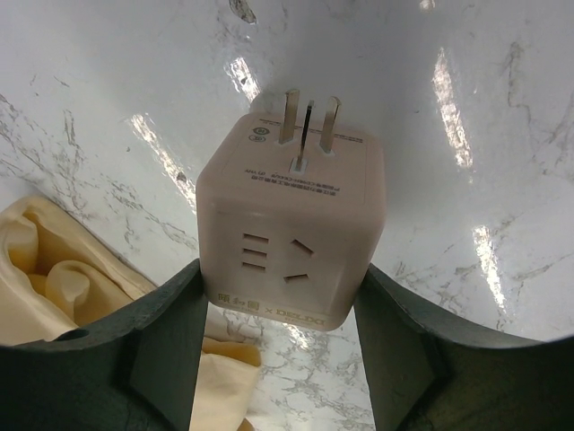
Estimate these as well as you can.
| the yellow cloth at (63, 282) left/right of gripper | Left. |
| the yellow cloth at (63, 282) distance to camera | 0.205 meters. |
